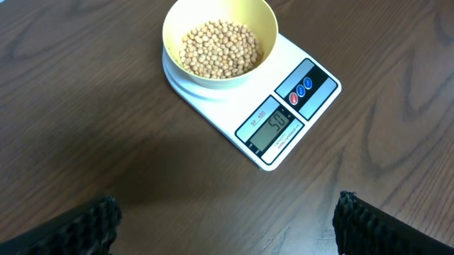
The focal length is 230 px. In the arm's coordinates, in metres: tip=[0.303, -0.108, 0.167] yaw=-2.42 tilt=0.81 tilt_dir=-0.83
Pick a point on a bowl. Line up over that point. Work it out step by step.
Bowl: pixel (266, 20)
Going straight down, the gripper lands at: (230, 211)
Error right in the image ≈ 0.039 m
Error up in the image ≈ 0.197 m
Image right, in the arm's axes = (cos(yaw), sin(yaw)) = (cos(-2.42), sin(-2.42)) = (-0.751, -0.661)
Image up, in the arm's axes = (-sin(yaw), cos(yaw)) = (0.661, -0.751)
Move = error right × image right + error up × image up = 0.039 × (-0.751, -0.661) + 0.197 × (0.661, -0.751) = (0.101, -0.174) m
Target = tip + move = (0.303, -0.108) + (0.101, -0.174) = (0.404, -0.282) m
Length of the move = √(0.101² + (-0.174)²) = 0.201 m
Lined up already (within 0.02 m)? 0.201 ≥ 0.02, so no
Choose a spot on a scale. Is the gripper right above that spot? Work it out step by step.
Scale: pixel (234, 112)
Going straight down, the gripper lands at: (230, 211)
Error right in the image ≈ 0.004 m
Error up in the image ≈ 0.109 m
Image right, in the arm's axes = (cos(yaw), sin(yaw)) = (cos(-2.42), sin(-2.42)) = (-0.751, -0.661)
Image up, in the arm's axes = (-sin(yaw), cos(yaw)) = (0.661, -0.751)
Move = error right × image right + error up × image up = 0.004 × (-0.751, -0.661) + 0.109 × (0.661, -0.751) = (0.069, -0.085) m
Target = tip + move = (0.303, -0.108) + (0.069, -0.085) = (0.372, -0.193) m
Length of the move = √(0.069² + (-0.085)²) = 0.109 m
Lined up (within 0.02 m)? 0.109 ≥ 0.02, so no
